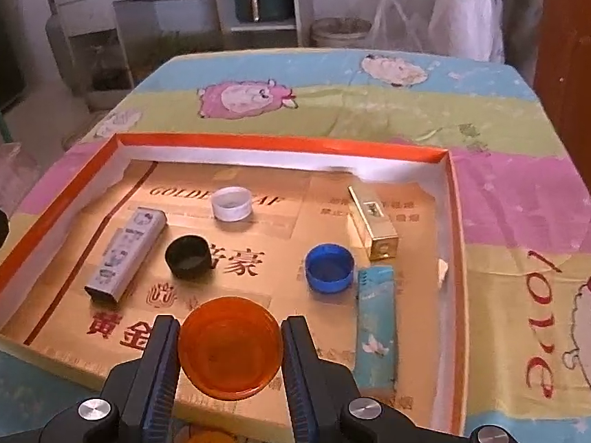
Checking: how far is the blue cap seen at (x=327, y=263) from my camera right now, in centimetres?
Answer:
The depth of the blue cap seen at (x=327, y=263) is 25.8 centimetres.
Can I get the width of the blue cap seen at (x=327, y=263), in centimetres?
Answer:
The blue cap seen at (x=327, y=263) is roughly 3.0 centimetres across.
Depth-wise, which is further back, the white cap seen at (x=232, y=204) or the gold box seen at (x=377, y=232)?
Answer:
Of the white cap seen at (x=232, y=204) and the gold box seen at (x=377, y=232), the more distant from the viewpoint is the white cap.
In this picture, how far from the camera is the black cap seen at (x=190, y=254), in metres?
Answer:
The z-distance from the camera to the black cap seen at (x=190, y=254) is 0.287 metres.
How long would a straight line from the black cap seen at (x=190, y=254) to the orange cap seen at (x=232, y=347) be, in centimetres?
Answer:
A string stretched from the black cap seen at (x=190, y=254) to the orange cap seen at (x=232, y=347) would measure 17.5 centimetres.
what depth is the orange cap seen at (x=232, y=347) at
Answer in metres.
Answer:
From the lens, the orange cap seen at (x=232, y=347) is about 0.114 metres away.
